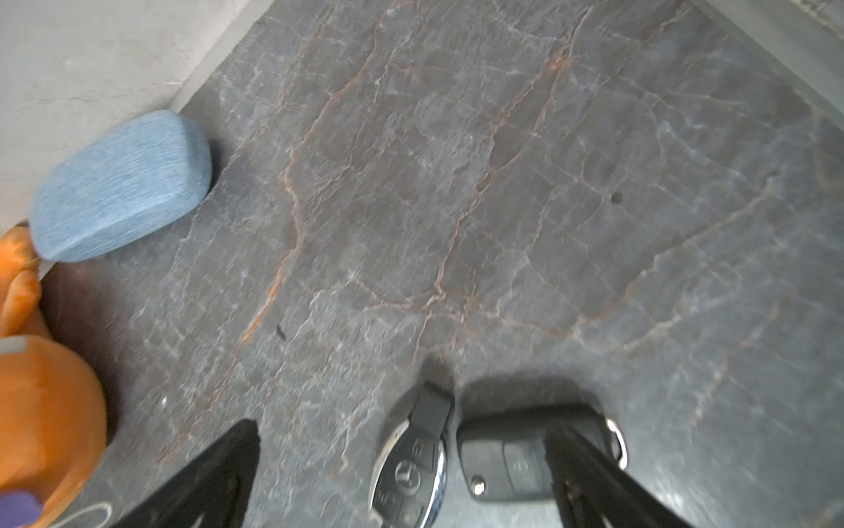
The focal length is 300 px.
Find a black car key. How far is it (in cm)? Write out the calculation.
Pixel: (409, 475)
Edge pixels: (381, 451), (446, 461)
Apparent span = sqrt((446 - 381)^2 + (461 - 451)^2) = 66 px
Actual span ≈ 3.2 cm
Depth = focal length * actual span / apparent span = 300 * 3.2 / 66 = 14.5 cm
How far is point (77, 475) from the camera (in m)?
0.181
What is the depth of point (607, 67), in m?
0.138
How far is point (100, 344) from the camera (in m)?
0.228
